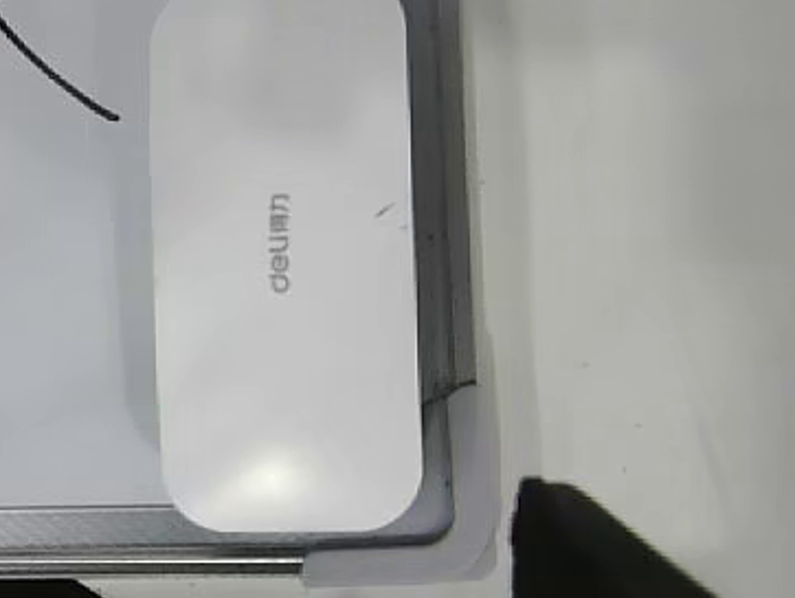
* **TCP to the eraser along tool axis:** 0.120 metres
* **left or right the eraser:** right
